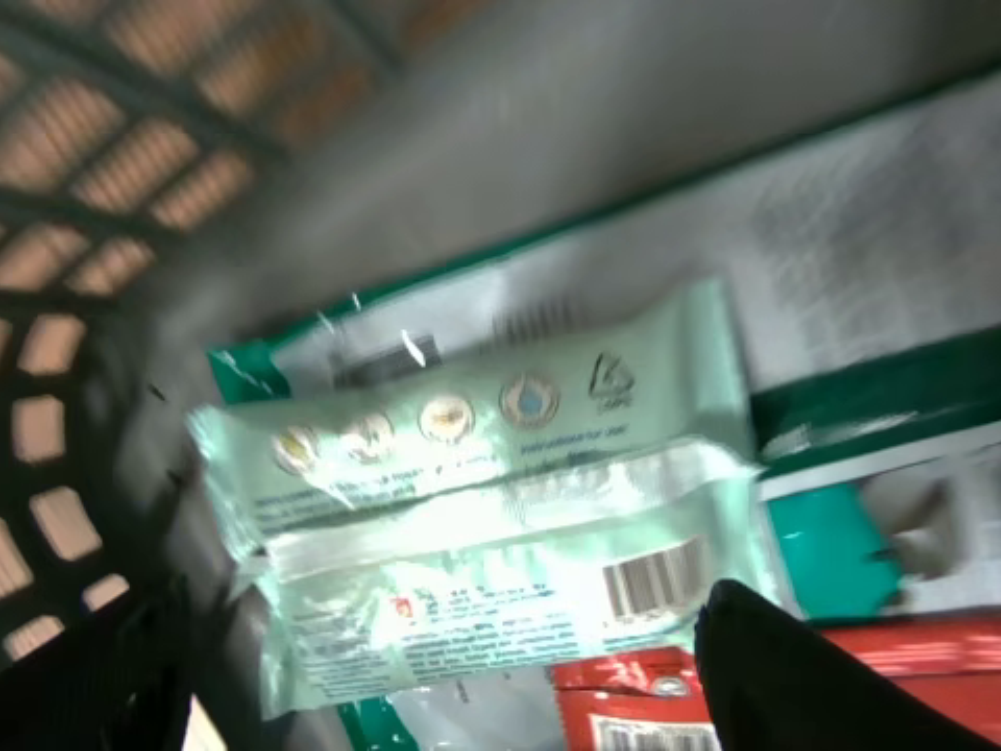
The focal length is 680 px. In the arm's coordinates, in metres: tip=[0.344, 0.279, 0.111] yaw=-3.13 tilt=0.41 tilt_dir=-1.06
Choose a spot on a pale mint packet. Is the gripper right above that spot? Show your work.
Pale mint packet: pixel (568, 399)
Spot straight below the gripper: (497, 506)
Offset right in the picture ≈ 0.014 m
Offset up in the picture ≈ 0.024 m
Picture right, in the arm's axes = (cos(yaw), sin(yaw)) = (cos(-3.13), sin(-3.13)) = (-1.000, -0.012)
Picture up, in the arm's axes = (-sin(yaw), cos(yaw)) = (0.012, -1.000)
Move = offset right · picture right + offset up · picture up = 0.014 · (-1.000, -0.012) + 0.024 · (0.012, -1.000) = (-0.014, -0.024) m
Goal = tip + move = (0.344, 0.279) + (-0.014, -0.024) = (0.330, 0.255) m
Distance to move = √((-0.014)² + (-0.024)²) = 0.028 m
Lined up (within 0.02 m)? 0.028 ≥ 0.02, so no
